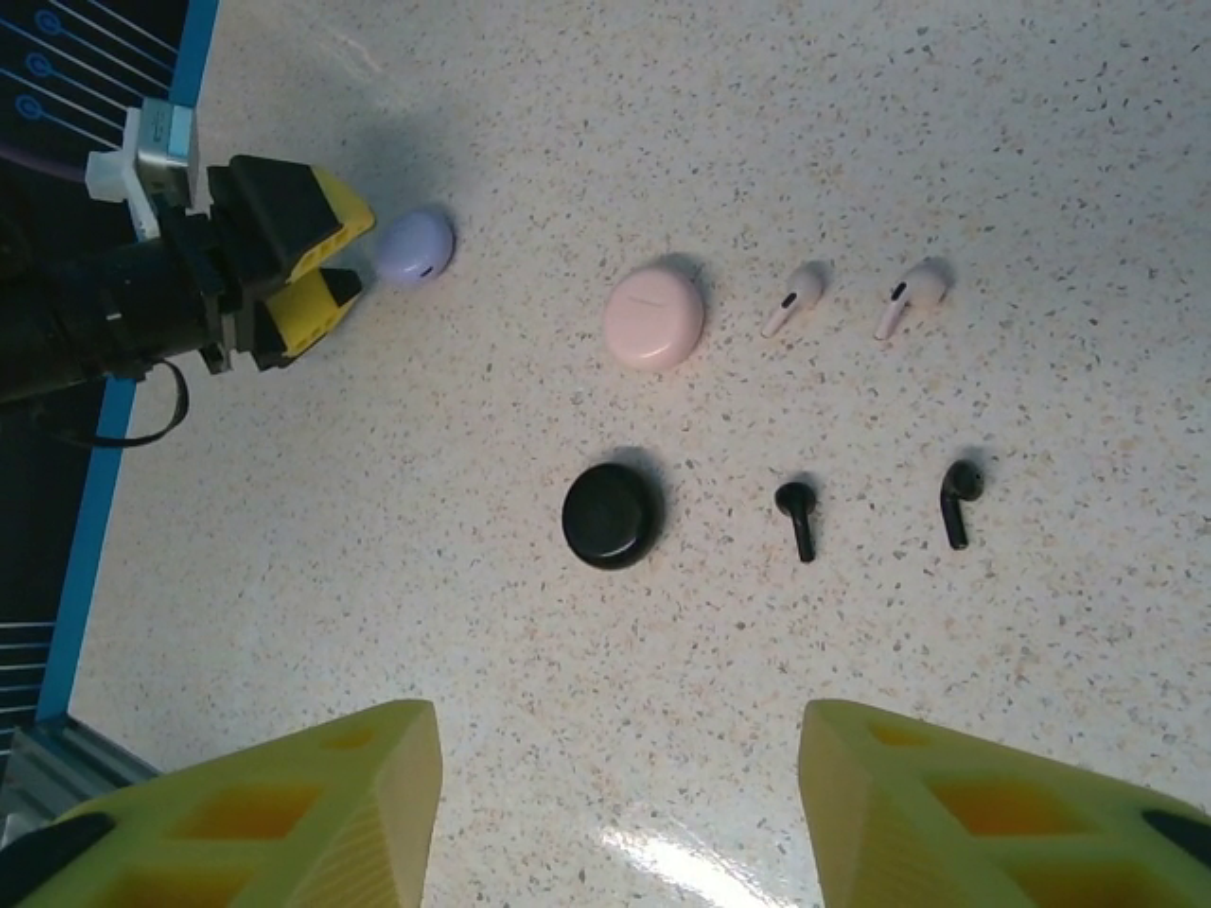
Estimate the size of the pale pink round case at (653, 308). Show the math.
Real size ≈ 4.7 cm
Opposite edges: (653, 267), (653, 369)
Size in pixels = 369 - 267 = 102 px
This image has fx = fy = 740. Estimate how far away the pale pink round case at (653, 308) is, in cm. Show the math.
Depth = focal length * real size / size in pixels = 740 * 4.7 / 102 = 34.1 cm
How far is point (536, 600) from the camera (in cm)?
36.8
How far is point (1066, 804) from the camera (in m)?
0.064
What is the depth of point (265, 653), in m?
0.473
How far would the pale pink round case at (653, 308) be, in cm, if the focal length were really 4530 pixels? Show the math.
Depth = focal length * real size / size in pixels = 4530 * 4.7 / 102 = 208.7 cm
